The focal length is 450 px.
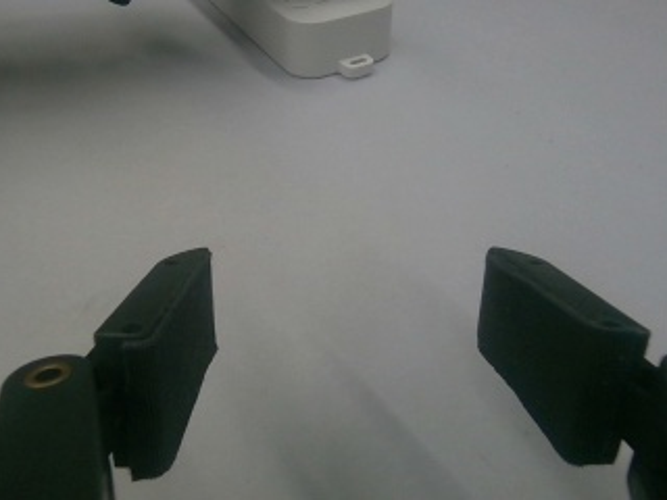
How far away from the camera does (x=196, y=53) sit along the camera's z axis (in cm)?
27.2

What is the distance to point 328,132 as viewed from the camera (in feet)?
0.721

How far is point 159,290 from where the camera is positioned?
7.5 cm

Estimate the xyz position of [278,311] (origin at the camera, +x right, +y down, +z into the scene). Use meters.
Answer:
(-0.019, 0.021, 0.151)

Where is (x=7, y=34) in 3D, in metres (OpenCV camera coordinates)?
(-0.217, -0.144, 0.283)

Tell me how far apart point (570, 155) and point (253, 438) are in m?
0.184

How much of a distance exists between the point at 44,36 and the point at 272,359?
28.4 cm

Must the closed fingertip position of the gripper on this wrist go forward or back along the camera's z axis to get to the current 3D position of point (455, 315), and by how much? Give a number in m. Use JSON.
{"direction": "forward", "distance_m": 0.040}

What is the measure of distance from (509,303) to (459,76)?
0.663ft

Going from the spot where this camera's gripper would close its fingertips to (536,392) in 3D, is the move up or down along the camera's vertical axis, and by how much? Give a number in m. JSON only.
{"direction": "down", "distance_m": 0.020}

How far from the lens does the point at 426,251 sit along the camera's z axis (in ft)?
0.564

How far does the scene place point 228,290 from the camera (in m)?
0.156

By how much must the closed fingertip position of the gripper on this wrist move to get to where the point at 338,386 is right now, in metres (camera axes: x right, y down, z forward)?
(0.001, 0.034, 0.022)

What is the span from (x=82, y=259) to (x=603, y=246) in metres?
0.194

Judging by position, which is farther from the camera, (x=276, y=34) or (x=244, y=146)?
(x=276, y=34)

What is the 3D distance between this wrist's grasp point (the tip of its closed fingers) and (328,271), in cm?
5.0

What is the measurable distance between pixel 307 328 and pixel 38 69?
23.8 centimetres

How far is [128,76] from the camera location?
9.88 inches

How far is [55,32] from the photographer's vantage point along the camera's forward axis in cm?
28.8

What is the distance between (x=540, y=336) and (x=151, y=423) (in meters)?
0.067

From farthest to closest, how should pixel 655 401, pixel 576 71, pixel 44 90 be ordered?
pixel 576 71 → pixel 44 90 → pixel 655 401

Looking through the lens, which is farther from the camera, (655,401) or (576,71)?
(576,71)

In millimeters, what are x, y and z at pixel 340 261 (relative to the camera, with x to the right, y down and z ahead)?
(2, 4, 166)

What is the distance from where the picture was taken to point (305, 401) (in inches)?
5.15

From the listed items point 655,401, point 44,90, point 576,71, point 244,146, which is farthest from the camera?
point 576,71

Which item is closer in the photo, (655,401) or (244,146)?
(655,401)

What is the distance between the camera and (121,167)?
19.7 cm
